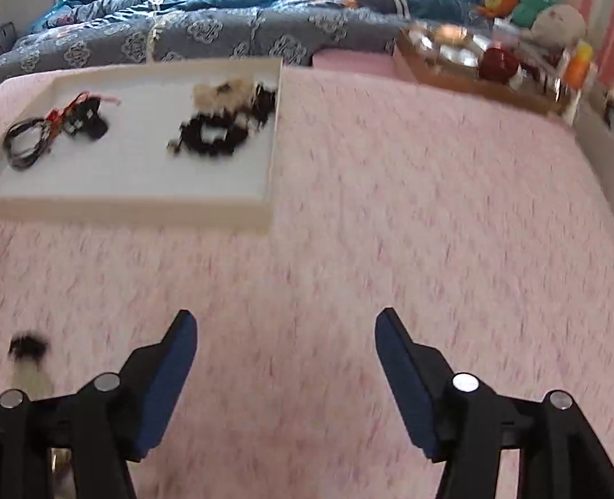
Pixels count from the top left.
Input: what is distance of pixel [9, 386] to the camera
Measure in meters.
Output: 0.17
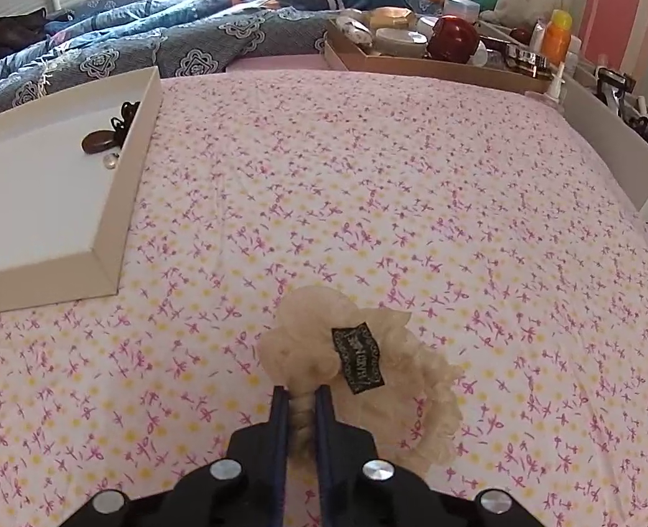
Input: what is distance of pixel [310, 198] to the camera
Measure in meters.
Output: 0.23
